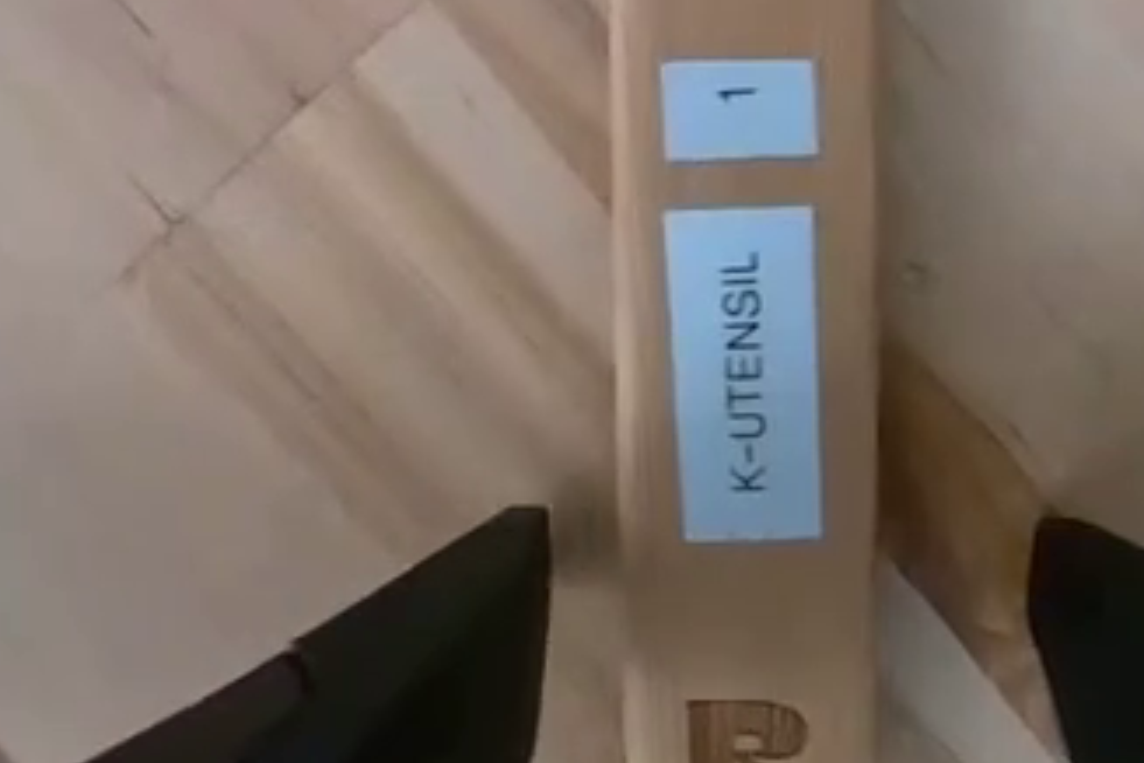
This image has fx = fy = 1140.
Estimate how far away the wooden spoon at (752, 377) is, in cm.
8.8
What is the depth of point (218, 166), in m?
0.095
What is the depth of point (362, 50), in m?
0.092
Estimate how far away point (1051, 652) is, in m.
0.102
